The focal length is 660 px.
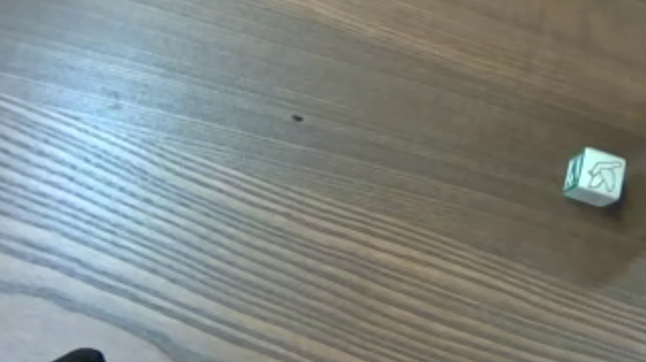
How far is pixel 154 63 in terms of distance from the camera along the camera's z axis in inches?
18.09

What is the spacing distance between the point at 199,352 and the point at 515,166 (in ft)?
0.78

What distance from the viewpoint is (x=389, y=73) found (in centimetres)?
46.0

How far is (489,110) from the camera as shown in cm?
45.6

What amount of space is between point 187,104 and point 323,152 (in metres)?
0.09

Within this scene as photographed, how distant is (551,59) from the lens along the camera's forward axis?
0.47m

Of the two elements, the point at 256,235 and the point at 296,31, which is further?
the point at 296,31

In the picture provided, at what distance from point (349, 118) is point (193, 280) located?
14.4 centimetres

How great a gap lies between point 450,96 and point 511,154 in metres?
0.06

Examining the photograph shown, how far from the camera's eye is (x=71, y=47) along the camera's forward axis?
0.46m

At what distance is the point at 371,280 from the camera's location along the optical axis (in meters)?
0.43

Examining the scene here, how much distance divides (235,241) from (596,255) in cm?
24.1

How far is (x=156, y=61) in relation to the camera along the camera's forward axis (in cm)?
46.0

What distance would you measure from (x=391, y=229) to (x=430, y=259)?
32mm

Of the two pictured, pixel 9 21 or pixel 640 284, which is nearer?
pixel 640 284

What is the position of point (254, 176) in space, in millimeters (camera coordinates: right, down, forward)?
(-43, -3, 443)

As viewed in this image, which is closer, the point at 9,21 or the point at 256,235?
the point at 256,235

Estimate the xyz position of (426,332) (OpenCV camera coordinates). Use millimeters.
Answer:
(67, 97, 421)

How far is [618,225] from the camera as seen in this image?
437mm

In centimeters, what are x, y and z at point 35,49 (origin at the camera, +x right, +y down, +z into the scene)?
(-18.4, -8.6, 46.0)

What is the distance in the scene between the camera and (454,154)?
44.8 cm
